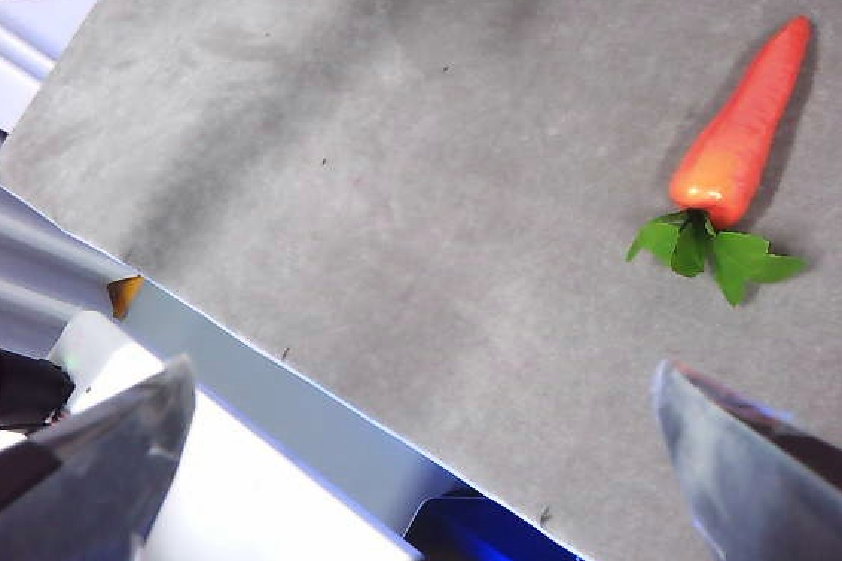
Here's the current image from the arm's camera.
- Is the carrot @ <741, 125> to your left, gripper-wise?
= no
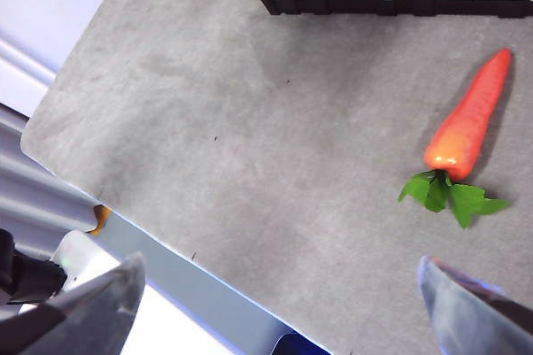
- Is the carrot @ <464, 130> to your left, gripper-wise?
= no
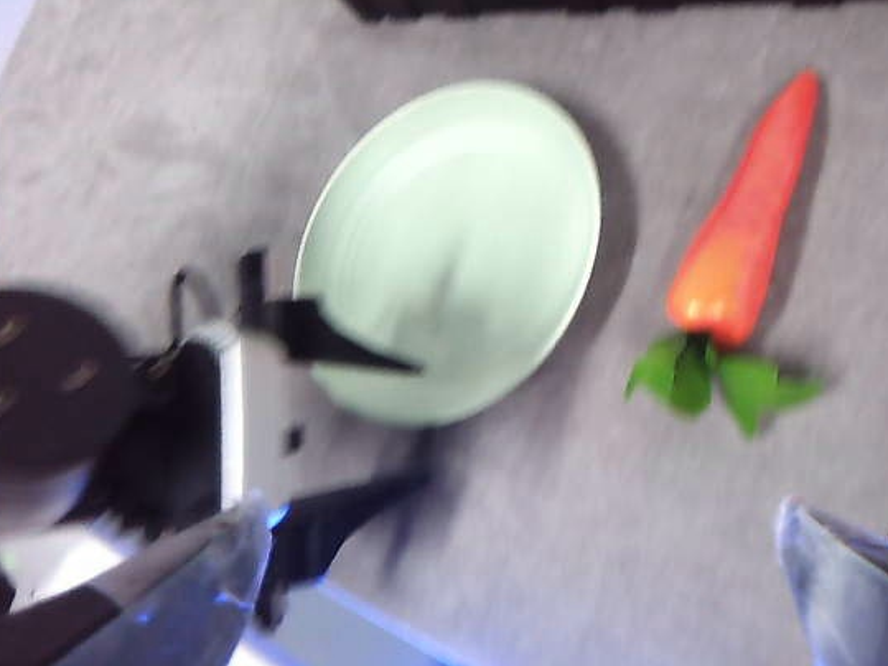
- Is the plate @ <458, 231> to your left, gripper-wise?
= yes
